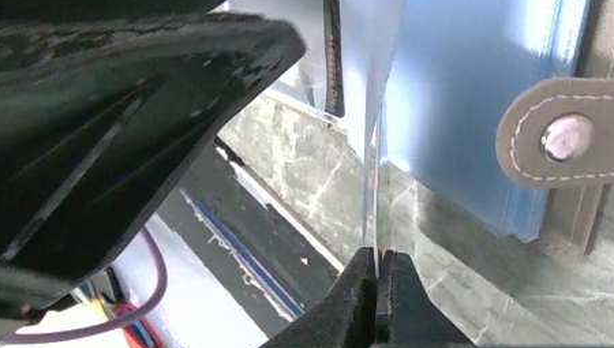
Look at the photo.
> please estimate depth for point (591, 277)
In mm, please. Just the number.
149
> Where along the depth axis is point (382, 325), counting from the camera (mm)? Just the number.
92
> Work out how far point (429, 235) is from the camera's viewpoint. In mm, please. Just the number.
202
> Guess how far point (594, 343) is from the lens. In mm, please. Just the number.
156
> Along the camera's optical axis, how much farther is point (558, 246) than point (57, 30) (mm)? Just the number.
33
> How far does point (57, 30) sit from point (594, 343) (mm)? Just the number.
152
